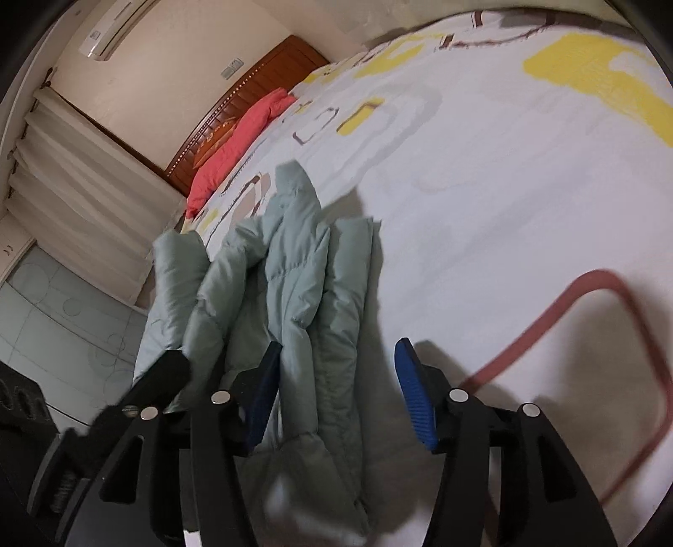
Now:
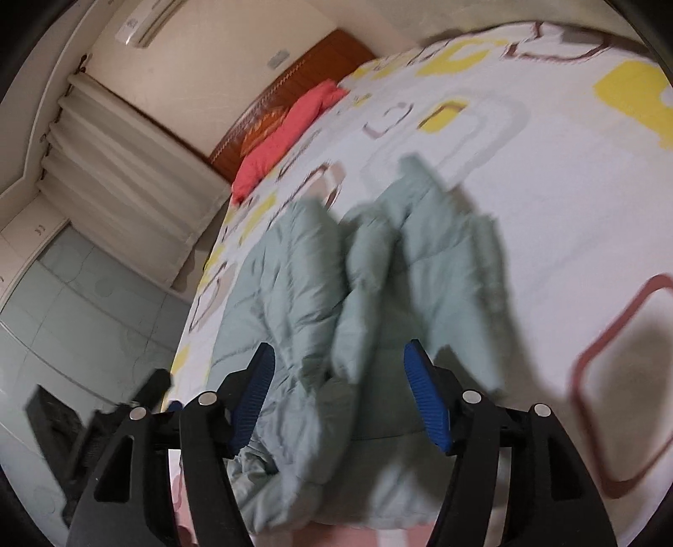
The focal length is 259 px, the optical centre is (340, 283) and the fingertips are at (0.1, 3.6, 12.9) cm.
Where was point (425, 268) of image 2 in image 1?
[278, 286]
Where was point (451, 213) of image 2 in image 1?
[309, 223]
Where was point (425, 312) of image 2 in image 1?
[275, 333]
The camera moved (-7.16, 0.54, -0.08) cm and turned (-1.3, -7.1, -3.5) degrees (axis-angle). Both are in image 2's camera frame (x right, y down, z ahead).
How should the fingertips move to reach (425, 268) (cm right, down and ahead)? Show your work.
Same point in image 1: (278, 286)
Lens distortion: small
Corrected for the turn = (278, 286) rotated by (1.3, 7.1, 3.5) degrees = (311, 277)
Disparity in x = 311 - 425 = -114 px
Pixels from centre = 311 - 340 = -29 px
Depth = (focal length * move right - pixels from centre * move ahead) / disparity = (259 * (-7.16) - (-29) * (-0.08)) / (-114) = (-1854.44 - 2.32) / (-114) = -1856.76 / (-114) = 16.3 cm
Right of the camera: about 5.5 cm
Down from the camera: about -1.0 cm
From the fingertips = (right, down, depth) - fingertips = (5.5, -1.0, 16.3) - (0.1, 3.6, 12.9) = (5.4, -4.6, 3.4) cm
Would closing now pinch that exact spot? no
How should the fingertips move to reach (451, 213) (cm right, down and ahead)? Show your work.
Same point in image 1: (309, 223)
Lens distortion: too large to triangulate
Estimated depth: about 16.6 cm
Right of the camera: about 7.9 cm
Down from the camera: about -4.9 cm
From the fingertips = (right, down, depth) - fingertips = (7.9, -4.9, 16.6) - (0.1, 3.6, 12.9) = (7.8, -8.5, 3.7) cm
Would closing now pinch that exact spot? no
